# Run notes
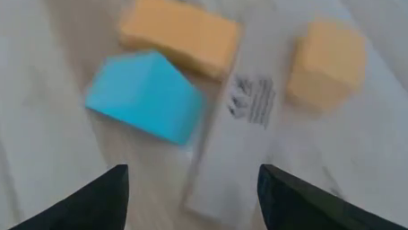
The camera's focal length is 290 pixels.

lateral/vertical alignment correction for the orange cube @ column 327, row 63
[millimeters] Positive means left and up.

-63, 37

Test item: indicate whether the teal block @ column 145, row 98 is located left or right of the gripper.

left

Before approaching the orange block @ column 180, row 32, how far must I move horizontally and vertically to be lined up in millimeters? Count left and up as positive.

4, 50

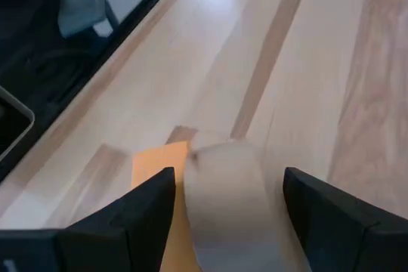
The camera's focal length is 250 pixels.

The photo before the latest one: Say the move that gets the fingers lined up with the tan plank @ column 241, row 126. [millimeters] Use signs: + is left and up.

-28, 3

